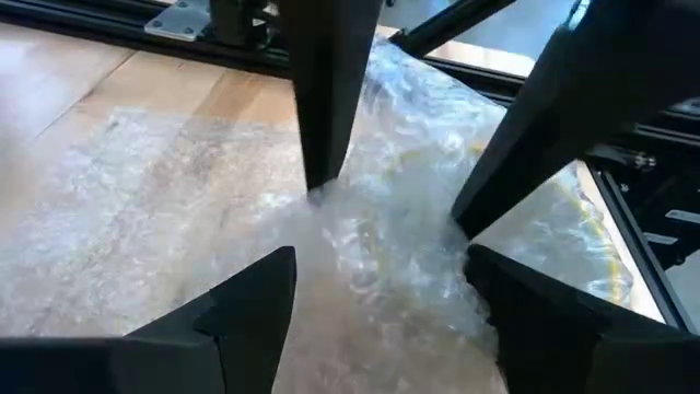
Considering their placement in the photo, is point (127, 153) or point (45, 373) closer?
point (45, 373)

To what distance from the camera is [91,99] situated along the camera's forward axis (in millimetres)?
276

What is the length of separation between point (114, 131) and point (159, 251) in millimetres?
116

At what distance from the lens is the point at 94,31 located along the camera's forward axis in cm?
33.7

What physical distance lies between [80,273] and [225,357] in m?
0.178

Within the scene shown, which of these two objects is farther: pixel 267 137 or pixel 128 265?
pixel 267 137

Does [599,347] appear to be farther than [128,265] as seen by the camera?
No

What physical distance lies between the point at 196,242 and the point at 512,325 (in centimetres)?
18.2

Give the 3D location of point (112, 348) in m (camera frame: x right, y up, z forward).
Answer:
(-0.024, -0.015, 0.035)

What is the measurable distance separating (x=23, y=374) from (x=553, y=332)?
0.260ft

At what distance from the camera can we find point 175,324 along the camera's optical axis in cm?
5.9

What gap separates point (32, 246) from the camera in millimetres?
193

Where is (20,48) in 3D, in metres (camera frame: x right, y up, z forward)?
(-0.290, 0.132, 0.306)

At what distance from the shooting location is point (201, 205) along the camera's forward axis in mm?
227

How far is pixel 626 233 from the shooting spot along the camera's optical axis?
258 millimetres

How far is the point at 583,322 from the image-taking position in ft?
0.203

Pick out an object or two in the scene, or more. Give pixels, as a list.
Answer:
- crumpled bubble wrap [377,234]

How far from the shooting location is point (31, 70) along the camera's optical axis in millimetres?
289
